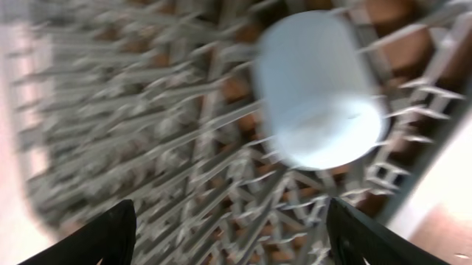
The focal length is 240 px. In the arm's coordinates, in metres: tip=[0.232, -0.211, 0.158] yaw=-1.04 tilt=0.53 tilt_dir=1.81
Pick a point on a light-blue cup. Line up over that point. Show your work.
Light-blue cup: at (317, 87)
Going straight down, the gripper lands at: (314, 130)
Offset right in the picture ≈ 0.017 m
Offset up in the picture ≈ 0.048 m
Picture right, in the arm's axes = (cos(yaw), sin(yaw)) = (cos(-1.04), sin(-1.04)) = (0.506, -0.862)
Picture up, in the arm's axes = (-sin(yaw), cos(yaw)) = (0.862, 0.506)
Move = offset right × picture right + offset up × picture up = 0.017 × (0.506, -0.862) + 0.048 × (0.862, 0.506) = (0.050, 0.010) m
Target = tip + move = (0.232, -0.211) + (0.050, 0.010) = (0.282, -0.201) m
Distance to move = √(0.050² + 0.010²) = 0.051 m
Lined up already (within 0.02 m)? 0.051 ≥ 0.02, so no
